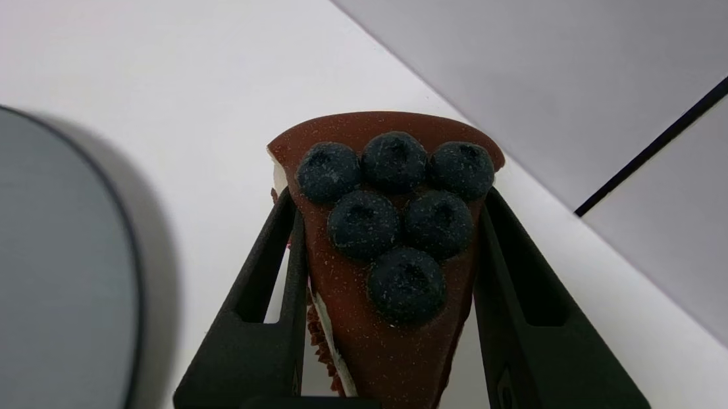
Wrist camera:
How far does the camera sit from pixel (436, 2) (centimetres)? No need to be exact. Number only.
19
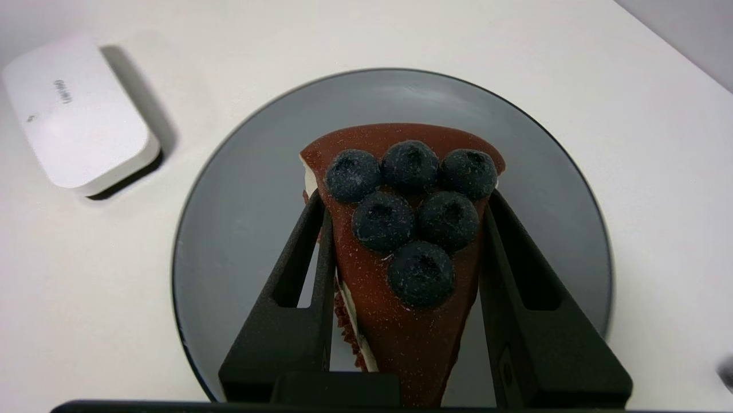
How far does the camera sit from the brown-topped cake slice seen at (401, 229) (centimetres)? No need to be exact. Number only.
10
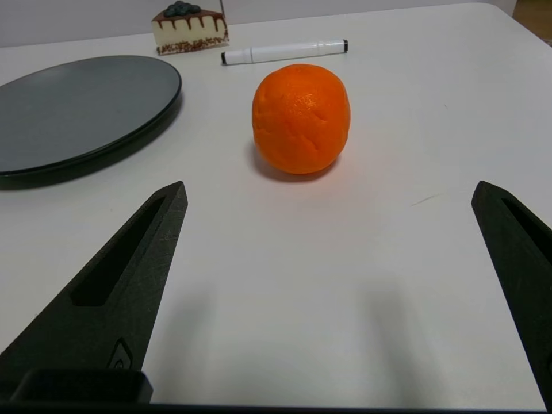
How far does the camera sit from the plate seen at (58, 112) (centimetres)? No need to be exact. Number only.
41
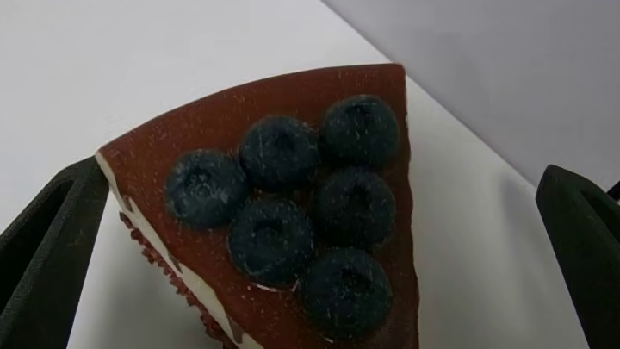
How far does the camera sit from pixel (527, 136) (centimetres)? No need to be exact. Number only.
17
